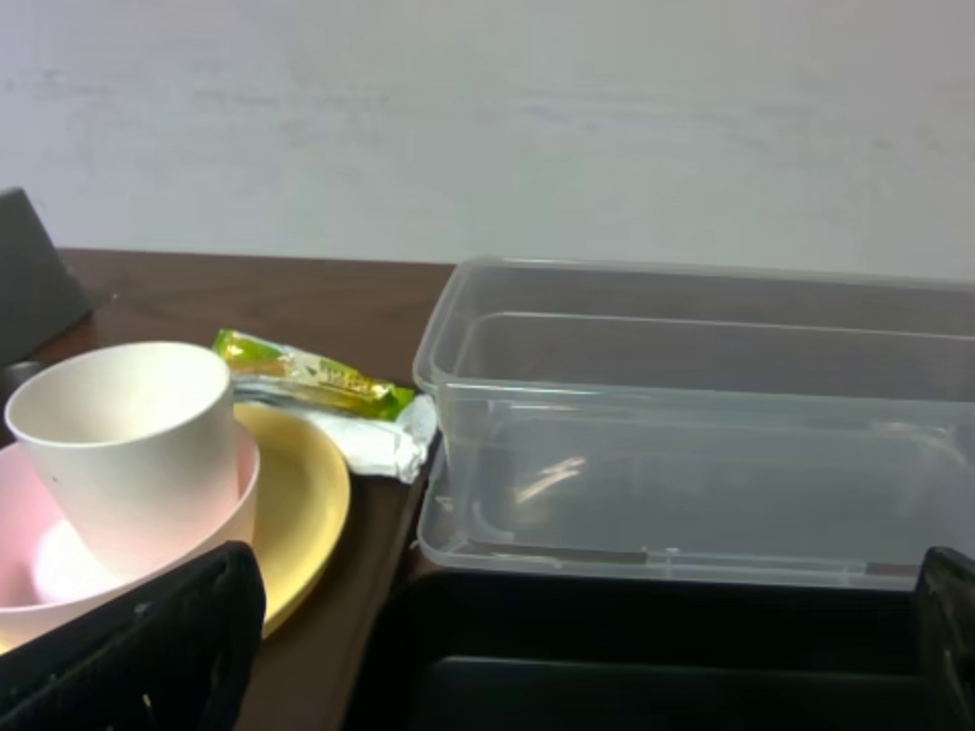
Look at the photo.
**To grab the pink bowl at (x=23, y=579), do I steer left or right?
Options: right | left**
left

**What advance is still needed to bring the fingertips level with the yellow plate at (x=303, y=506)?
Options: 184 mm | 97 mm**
184 mm

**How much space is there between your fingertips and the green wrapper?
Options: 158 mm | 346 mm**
346 mm

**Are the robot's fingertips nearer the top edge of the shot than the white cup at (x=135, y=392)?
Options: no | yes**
no

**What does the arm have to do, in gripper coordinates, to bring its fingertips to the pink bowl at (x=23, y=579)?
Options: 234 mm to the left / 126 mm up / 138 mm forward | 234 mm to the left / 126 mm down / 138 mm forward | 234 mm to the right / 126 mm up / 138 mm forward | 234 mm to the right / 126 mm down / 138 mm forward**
234 mm to the left / 126 mm down / 138 mm forward

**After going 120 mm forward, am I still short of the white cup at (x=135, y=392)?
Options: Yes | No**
Yes

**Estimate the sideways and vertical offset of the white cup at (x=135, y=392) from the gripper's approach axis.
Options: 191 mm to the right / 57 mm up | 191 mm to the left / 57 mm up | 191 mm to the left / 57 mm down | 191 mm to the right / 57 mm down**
191 mm to the left / 57 mm down

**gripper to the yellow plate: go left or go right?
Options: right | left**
left

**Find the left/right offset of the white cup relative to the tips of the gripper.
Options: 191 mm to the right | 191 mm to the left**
191 mm to the left

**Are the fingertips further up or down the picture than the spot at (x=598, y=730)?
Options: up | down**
up

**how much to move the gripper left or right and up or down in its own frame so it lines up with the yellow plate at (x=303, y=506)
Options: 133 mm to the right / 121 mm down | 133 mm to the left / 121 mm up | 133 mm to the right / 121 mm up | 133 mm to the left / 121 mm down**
133 mm to the left / 121 mm down

